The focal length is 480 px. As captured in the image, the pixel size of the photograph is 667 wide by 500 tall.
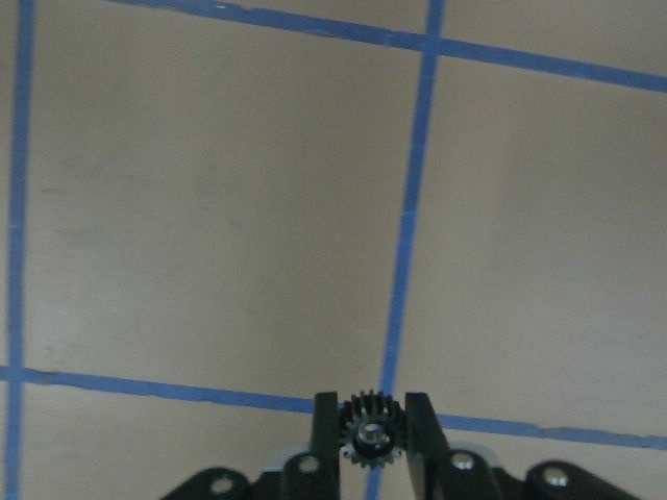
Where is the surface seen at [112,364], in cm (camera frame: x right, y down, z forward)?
(-14.2, 7.2, 30.8)

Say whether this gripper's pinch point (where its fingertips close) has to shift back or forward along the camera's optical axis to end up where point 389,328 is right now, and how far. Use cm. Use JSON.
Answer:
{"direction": "forward", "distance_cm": 15.3}

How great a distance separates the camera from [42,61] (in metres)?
0.276

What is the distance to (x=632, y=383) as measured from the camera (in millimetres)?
329

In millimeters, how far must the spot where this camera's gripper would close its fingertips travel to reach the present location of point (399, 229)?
162

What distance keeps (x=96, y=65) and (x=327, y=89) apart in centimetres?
13.4

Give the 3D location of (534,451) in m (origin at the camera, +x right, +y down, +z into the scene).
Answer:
(0.138, 0.138, 0.334)

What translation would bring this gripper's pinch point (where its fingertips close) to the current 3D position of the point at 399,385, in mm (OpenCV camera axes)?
(31, 31, 160)

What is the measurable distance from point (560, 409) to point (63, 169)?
355 mm

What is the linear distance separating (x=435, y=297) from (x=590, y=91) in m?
0.158

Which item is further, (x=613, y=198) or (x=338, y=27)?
(x=613, y=198)

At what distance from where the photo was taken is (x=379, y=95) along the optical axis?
0.288 m

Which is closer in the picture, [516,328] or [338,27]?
[338,27]

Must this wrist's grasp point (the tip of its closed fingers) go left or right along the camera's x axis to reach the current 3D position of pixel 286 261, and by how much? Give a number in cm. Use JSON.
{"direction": "left", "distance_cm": 4.3}

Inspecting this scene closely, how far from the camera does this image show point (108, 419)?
1.031ft

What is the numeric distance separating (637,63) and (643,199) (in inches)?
3.30

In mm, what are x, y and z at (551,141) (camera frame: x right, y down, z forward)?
(134, -68, 299)

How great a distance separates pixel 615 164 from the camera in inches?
11.91

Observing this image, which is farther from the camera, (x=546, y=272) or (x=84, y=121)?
(x=546, y=272)

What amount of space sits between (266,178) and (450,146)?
11.4 centimetres

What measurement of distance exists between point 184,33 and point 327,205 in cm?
12.8

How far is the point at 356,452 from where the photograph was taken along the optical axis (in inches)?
5.86

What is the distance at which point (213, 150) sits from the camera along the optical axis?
28.9 centimetres

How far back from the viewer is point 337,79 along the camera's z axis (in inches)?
11.25

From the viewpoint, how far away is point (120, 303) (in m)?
0.302
